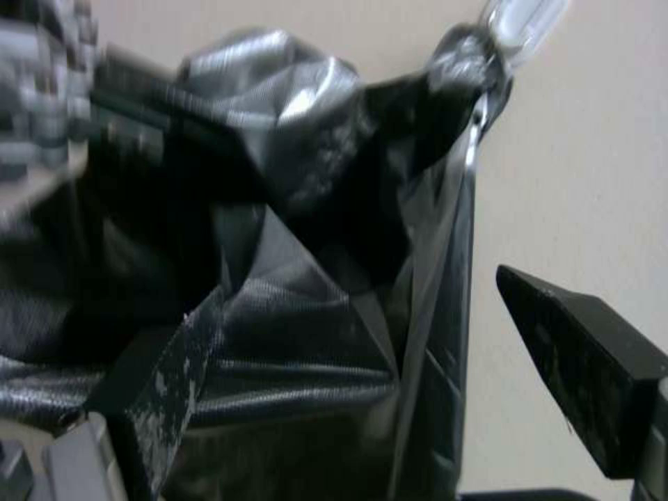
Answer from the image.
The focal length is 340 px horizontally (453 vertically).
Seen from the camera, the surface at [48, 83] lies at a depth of 12 centimetres.
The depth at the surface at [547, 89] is 25 centimetres.
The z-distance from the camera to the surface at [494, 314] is 28 centimetres.
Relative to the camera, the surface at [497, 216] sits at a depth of 27 centimetres.
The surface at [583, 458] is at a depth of 26 centimetres.
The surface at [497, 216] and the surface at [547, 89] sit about 8 centimetres from each other.
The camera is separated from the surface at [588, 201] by 25 centimetres.
